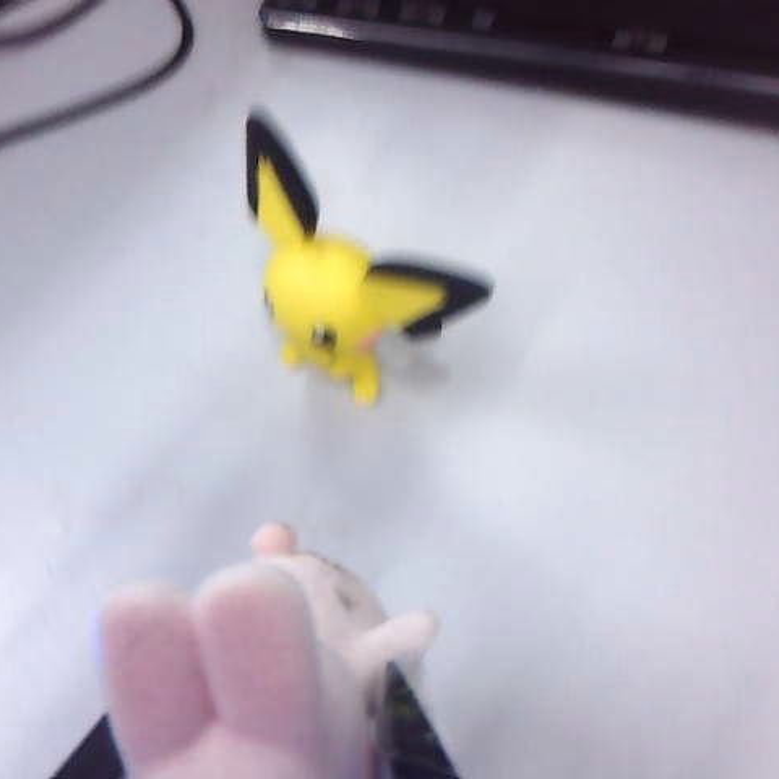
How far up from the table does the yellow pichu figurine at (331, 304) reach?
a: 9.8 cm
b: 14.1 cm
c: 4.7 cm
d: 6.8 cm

d

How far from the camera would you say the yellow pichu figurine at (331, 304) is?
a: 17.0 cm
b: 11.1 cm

a

